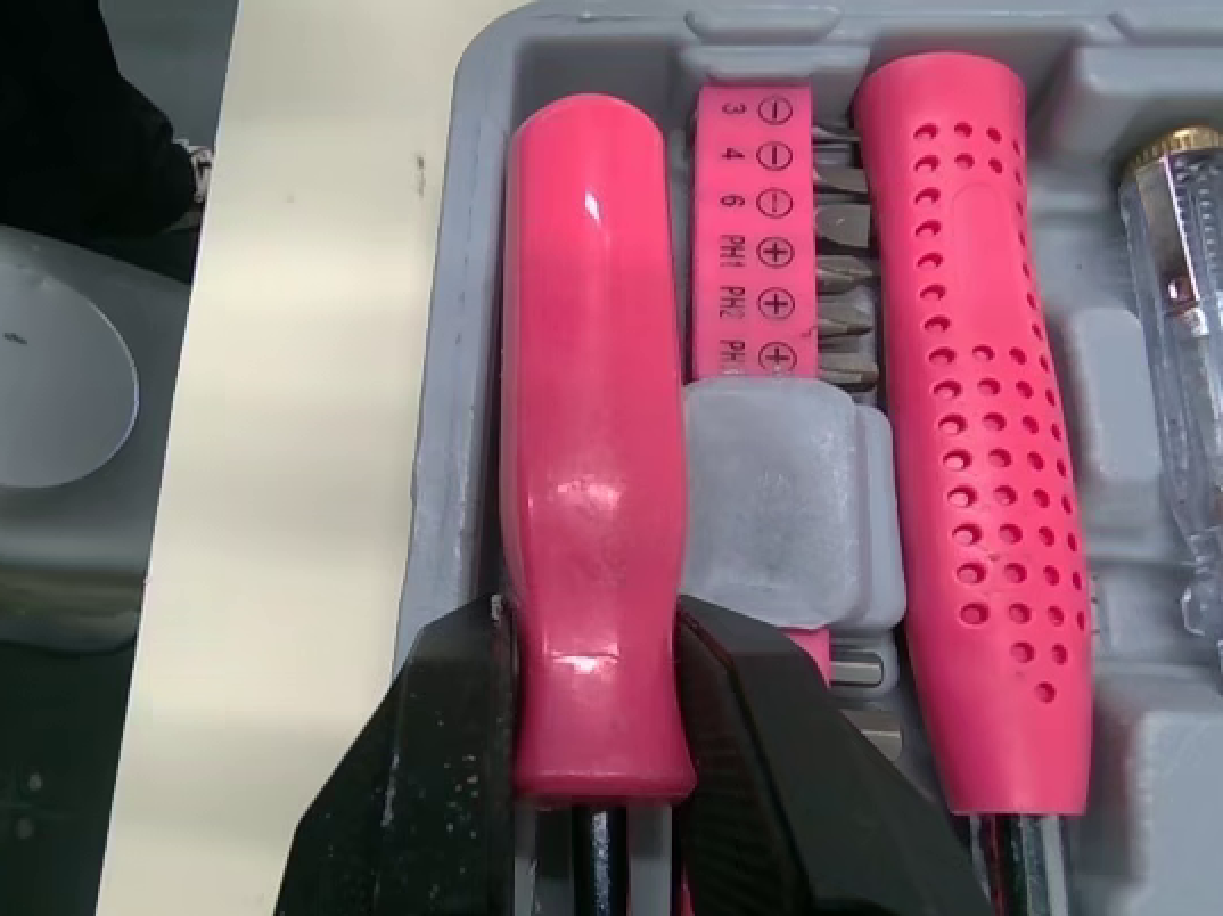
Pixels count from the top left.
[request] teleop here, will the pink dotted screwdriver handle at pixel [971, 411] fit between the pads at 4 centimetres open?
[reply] yep
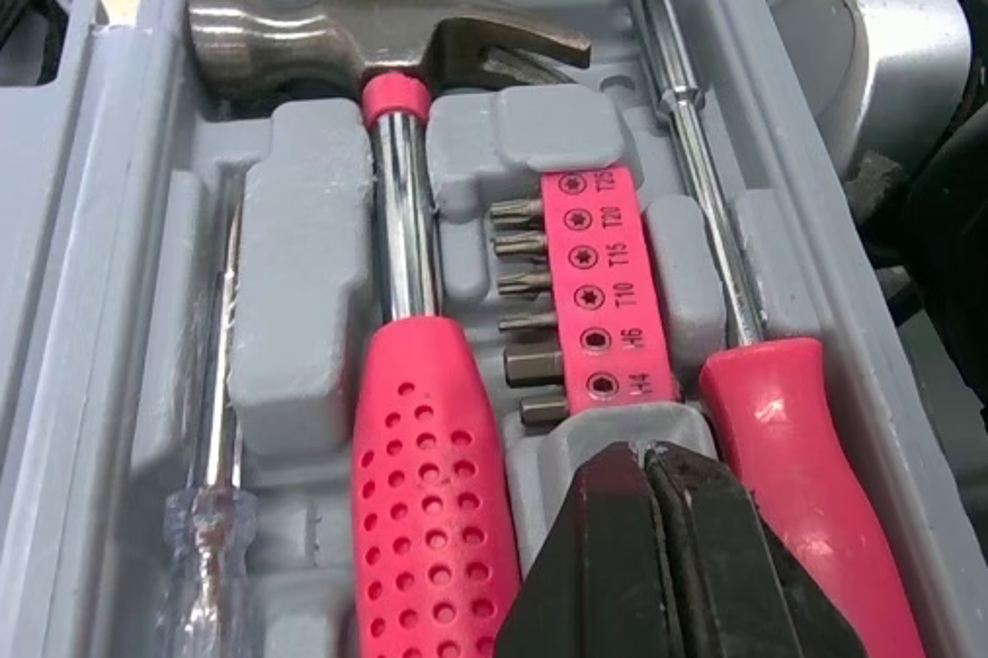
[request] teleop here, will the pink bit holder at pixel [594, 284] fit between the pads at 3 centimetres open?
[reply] yep
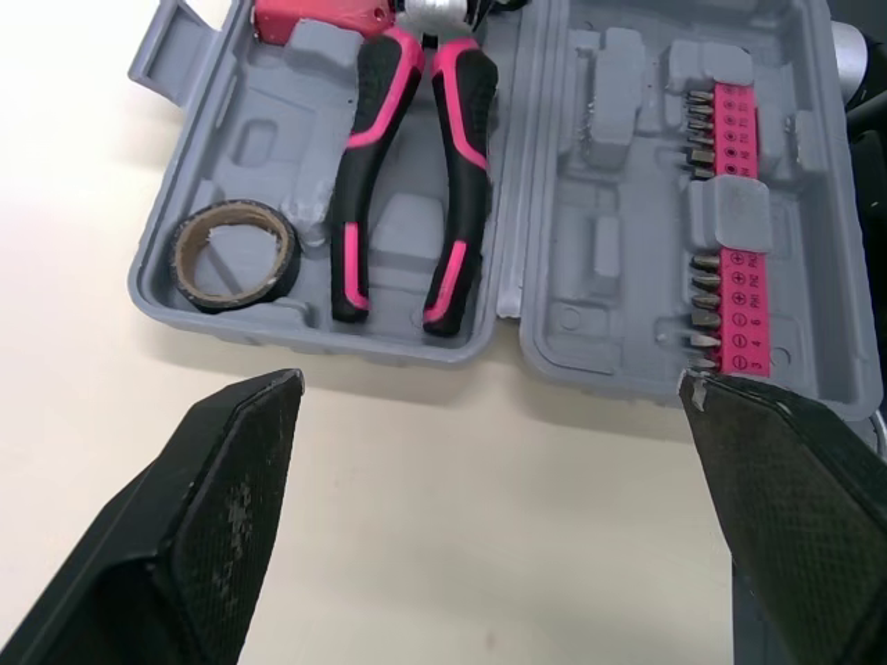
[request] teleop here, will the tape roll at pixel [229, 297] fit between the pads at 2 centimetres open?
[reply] nope
